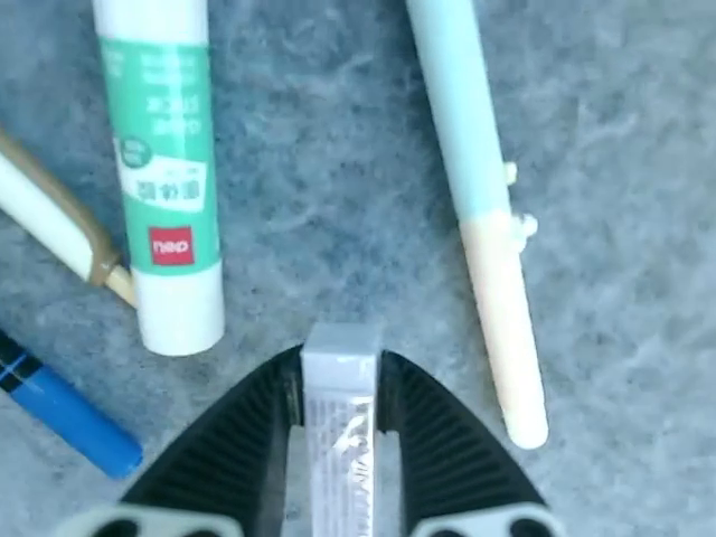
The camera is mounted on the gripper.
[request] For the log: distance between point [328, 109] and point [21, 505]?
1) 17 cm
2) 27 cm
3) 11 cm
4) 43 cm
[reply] 1
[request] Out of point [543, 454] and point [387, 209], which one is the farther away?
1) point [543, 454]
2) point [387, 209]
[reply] 1
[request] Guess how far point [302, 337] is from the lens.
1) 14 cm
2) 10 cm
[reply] 1
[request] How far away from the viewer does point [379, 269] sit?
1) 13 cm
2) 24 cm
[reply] 1
